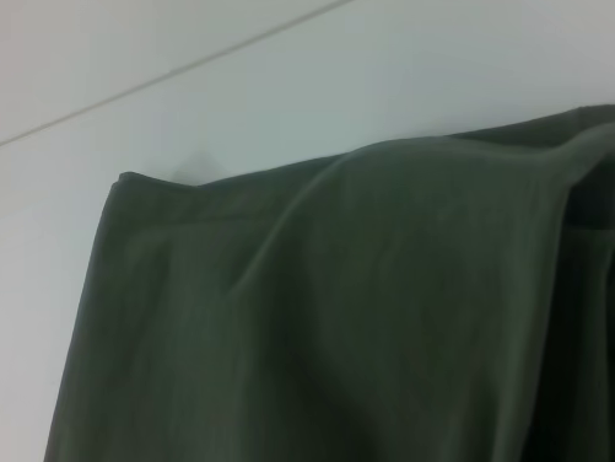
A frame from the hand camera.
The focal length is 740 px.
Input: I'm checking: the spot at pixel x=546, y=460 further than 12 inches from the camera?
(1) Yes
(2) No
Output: (2)
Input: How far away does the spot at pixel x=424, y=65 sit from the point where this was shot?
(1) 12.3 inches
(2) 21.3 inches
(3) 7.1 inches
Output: (1)
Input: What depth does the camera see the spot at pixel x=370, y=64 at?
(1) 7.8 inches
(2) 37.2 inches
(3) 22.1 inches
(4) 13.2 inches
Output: (4)
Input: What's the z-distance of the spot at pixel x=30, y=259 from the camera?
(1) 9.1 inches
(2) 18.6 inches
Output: (2)
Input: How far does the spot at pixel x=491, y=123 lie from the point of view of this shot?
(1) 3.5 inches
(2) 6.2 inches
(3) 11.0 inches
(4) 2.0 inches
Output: (3)
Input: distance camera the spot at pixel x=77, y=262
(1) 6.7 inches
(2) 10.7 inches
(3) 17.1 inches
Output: (3)
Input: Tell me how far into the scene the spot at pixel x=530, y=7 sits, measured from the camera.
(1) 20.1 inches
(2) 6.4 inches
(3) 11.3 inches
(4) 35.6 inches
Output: (3)
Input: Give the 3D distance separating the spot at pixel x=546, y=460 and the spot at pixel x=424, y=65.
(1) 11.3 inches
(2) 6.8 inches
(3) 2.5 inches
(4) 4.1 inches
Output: (2)
